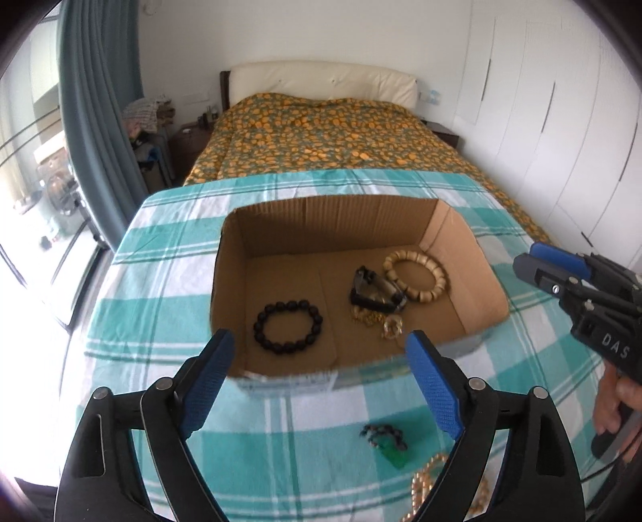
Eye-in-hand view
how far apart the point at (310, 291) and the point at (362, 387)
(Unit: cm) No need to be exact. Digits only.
13
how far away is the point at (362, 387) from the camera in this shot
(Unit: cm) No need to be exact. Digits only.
24
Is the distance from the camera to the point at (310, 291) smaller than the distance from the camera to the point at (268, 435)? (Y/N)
N.
